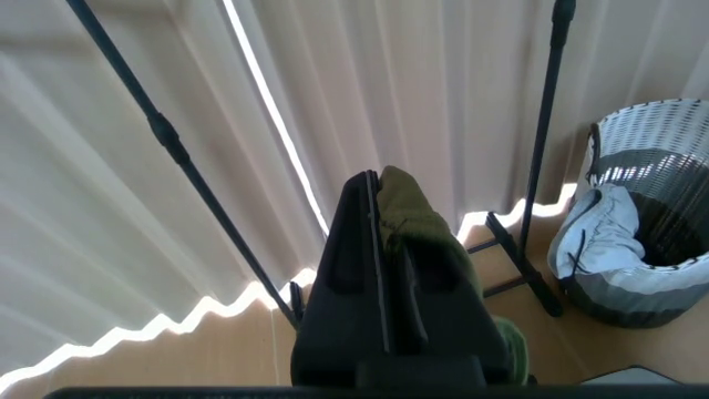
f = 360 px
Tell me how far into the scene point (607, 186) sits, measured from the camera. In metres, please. 0.709
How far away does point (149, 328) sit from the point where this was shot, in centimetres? 131.7
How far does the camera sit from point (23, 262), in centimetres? 97.7
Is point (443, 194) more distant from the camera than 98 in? No
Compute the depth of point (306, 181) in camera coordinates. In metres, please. 0.983
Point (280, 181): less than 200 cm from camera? Yes
